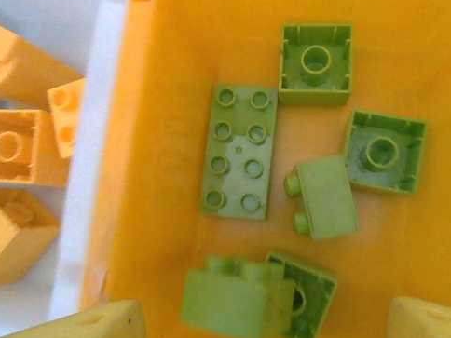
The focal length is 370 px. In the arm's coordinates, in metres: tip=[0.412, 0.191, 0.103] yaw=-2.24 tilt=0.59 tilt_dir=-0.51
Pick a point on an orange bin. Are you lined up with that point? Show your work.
Orange bin: pixel (449, 39)
Where the gripper would land: (273, 296)
Gap right in the picture ≈ 0.066 m
Gap up in the picture ≈ 0.092 m
Picture right, in the arm's axes = (cos(yaw), sin(yaw)) = (cos(-2.24), sin(-2.24)) = (-0.620, -0.784)
Picture up, in the arm's axes = (-sin(yaw), cos(yaw)) = (0.784, -0.620)
Move = gap right × picture right + gap up × picture up = 0.066 × (-0.620, -0.784) + 0.092 × (0.784, -0.620) = (0.031, -0.109) m
Goal = tip + move = (0.412, 0.191) + (0.031, -0.109) = (0.443, 0.082) m
Length of the move = √(0.031² + (-0.109)²) = 0.113 m
Lined up (within 0.02 m)? 0.113 ≥ 0.02, so no
